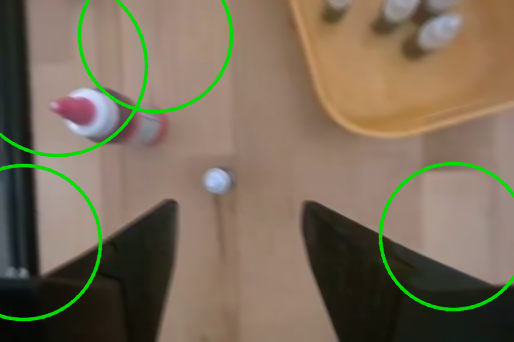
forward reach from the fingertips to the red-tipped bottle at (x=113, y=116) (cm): 8.7
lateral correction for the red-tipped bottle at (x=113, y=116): left
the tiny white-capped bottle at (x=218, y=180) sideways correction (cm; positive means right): -0.7
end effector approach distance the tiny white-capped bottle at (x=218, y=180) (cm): 11.0
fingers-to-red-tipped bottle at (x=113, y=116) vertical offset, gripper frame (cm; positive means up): 1.8
